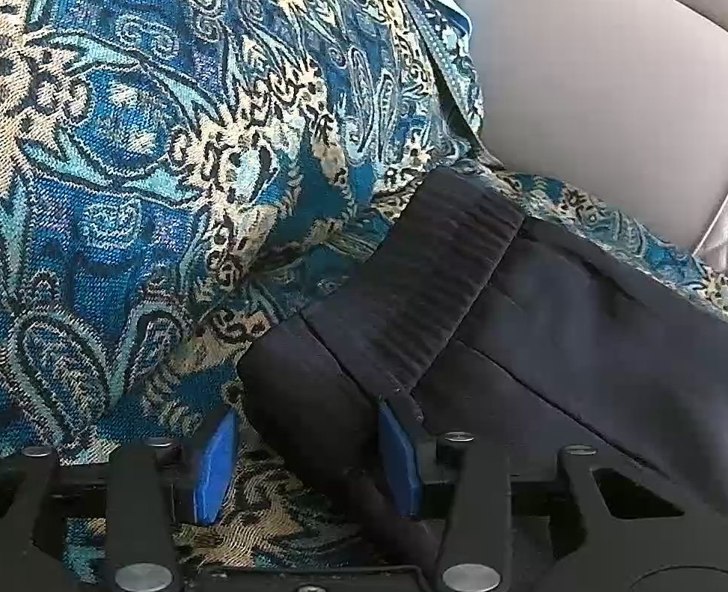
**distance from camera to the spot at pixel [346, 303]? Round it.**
Approx. 19cm.

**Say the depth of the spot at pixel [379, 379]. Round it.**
Approx. 17cm.

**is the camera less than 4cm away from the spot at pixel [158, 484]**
No.

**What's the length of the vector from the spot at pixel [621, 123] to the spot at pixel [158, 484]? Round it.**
Approx. 48cm.

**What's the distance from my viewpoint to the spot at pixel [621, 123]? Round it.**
Approx. 44cm.

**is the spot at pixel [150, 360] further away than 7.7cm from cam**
Yes.

